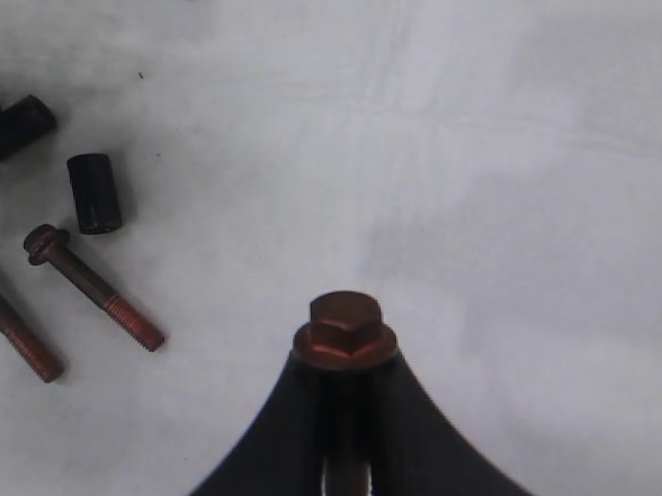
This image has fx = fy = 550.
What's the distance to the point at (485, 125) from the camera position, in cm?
Roughly 24.6 cm

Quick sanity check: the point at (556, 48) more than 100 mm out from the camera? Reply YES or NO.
YES

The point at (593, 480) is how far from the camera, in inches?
Roughly 9.4 in

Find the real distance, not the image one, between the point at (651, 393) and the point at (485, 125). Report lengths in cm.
Roughly 13.5 cm

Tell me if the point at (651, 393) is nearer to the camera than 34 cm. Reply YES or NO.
YES

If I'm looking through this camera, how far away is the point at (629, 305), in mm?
Roughly 239 mm

